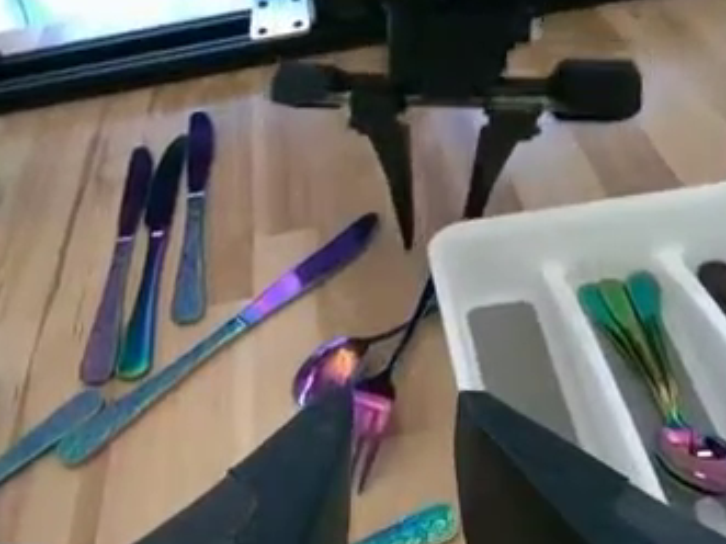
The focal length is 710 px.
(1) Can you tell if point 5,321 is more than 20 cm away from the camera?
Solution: Yes
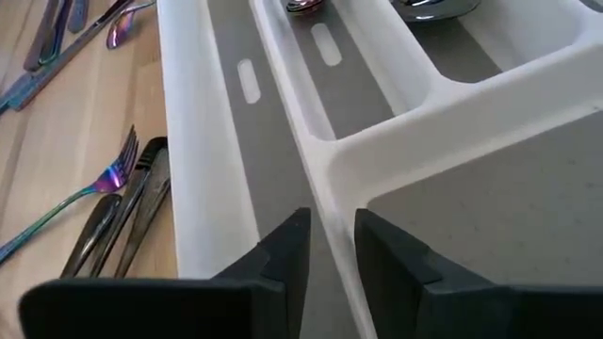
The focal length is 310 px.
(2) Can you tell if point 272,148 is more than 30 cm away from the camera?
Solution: No
